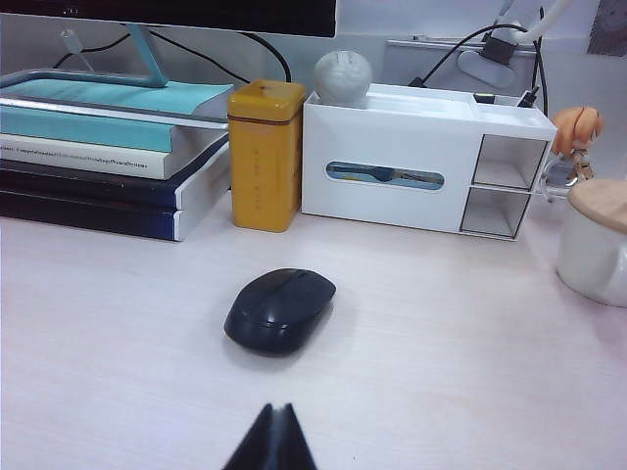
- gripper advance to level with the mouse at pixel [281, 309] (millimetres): 172
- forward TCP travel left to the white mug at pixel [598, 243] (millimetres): 242
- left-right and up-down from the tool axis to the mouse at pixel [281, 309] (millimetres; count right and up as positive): -21, -124
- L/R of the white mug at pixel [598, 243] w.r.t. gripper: right
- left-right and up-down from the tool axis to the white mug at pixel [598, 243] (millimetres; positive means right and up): 225, -111
